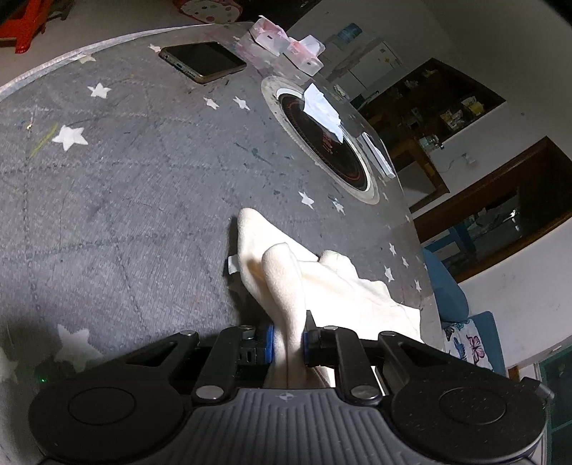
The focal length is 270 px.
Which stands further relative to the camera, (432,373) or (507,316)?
(507,316)

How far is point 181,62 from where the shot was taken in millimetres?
235

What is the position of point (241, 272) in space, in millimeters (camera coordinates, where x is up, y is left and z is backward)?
(-13, 29, -162)

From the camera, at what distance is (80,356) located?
8.6 cm

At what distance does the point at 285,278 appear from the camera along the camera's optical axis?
14.3 centimetres

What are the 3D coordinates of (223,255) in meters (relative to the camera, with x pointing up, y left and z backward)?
(-0.003, 0.043, -0.175)

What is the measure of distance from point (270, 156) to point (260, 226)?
0.127m

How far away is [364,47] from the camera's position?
344.5 centimetres

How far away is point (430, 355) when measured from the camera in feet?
0.246

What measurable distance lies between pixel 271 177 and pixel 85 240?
0.188 metres

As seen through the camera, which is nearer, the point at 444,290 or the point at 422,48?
the point at 444,290

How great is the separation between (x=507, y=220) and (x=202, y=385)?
14.668 feet

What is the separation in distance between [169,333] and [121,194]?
0.088 meters

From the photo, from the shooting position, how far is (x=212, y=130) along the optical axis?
0.229 metres

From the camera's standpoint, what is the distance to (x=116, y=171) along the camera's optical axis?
0.458 feet

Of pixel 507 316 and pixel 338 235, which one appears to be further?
pixel 507 316

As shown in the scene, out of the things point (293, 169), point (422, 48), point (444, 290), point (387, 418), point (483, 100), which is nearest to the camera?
point (387, 418)

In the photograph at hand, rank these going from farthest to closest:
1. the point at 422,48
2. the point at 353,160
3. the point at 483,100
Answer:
the point at 422,48 > the point at 483,100 > the point at 353,160

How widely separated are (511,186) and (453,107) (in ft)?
5.220

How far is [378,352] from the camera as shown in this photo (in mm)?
90

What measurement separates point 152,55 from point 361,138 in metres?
0.608

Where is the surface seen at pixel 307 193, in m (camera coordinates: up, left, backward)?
(0.066, -0.022, -0.297)

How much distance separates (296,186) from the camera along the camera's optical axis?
0.946 ft
